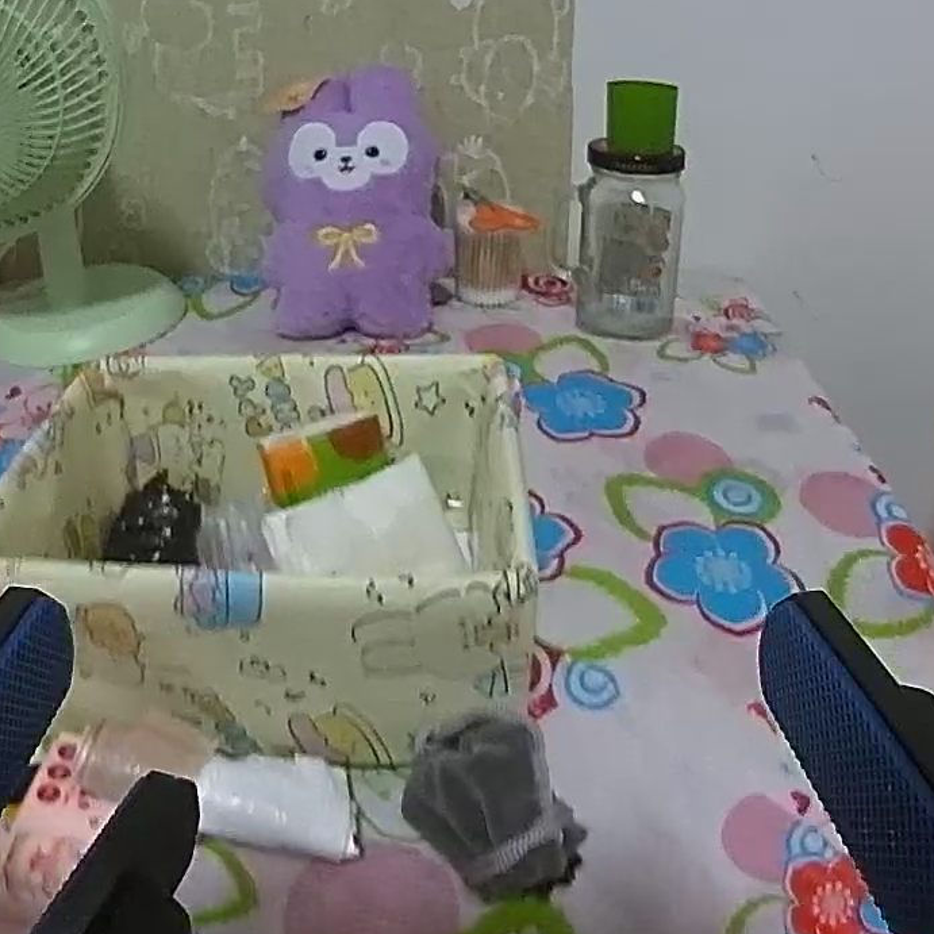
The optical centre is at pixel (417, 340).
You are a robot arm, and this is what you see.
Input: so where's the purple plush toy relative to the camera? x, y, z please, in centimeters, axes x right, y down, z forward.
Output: (-4.3, -7.7, 60.7)
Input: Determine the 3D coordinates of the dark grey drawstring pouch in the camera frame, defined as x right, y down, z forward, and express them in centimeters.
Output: (2.1, 13.5, 22.7)
